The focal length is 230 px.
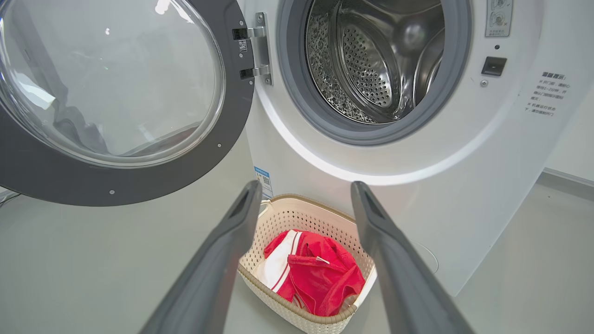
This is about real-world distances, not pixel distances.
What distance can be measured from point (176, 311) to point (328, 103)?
51.6 centimetres

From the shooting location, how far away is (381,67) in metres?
0.680

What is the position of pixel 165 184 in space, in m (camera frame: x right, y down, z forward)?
(-0.236, 0.033, 0.413)

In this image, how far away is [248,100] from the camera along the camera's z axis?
468mm

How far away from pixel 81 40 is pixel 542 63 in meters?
0.525

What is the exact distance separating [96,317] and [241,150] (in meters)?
0.719

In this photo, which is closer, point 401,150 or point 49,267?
point 401,150

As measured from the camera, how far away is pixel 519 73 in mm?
242

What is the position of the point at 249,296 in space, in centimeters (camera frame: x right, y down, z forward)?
(-10.1, 28.2, 49.5)

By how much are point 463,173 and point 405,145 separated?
9.2cm

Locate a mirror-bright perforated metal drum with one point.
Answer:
(366,69)

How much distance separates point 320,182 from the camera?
20.44 inches

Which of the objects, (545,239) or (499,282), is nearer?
(499,282)

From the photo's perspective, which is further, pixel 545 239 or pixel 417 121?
pixel 545 239

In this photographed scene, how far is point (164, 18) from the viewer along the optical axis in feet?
1.028

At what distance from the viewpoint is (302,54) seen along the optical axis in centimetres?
47.8

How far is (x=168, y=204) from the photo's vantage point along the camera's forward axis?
2.492 feet

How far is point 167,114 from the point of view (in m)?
0.373
